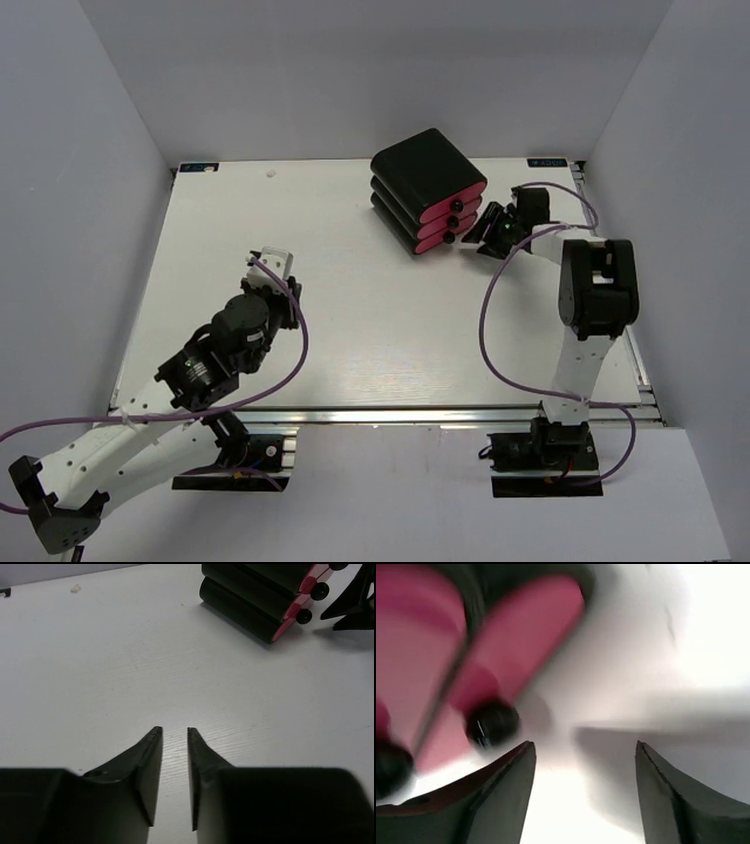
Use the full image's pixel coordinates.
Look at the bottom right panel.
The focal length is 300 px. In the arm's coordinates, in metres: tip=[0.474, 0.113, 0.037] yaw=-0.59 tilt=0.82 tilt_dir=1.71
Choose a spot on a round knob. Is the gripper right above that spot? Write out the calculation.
Round knob: pixel (491, 724)
Going straight down, the gripper lands at: (607, 737)
Offset right in the image ~ -0.046 m
Offset up in the image ~ 0.009 m
Image right, in the arm's axes = (cos(yaw), sin(yaw)) = (cos(-0.59), sin(-0.59)) = (0.831, -0.556)
Image up, in the arm's axes = (-sin(yaw), cos(yaw)) = (0.556, 0.831)
Move = offset right * image right + offset up * image up = -0.046 * (0.831, -0.556) + 0.009 * (0.556, 0.831) = (-0.033, 0.033) m
Target = tip + move = (0.474, 0.113) + (-0.033, 0.033) = (0.441, 0.146) m
Distance to move = sqrt((-0.033)**2 + 0.033**2) = 0.047 m
Lined up (within 0.02 m)? 0.047 >= 0.02, so no
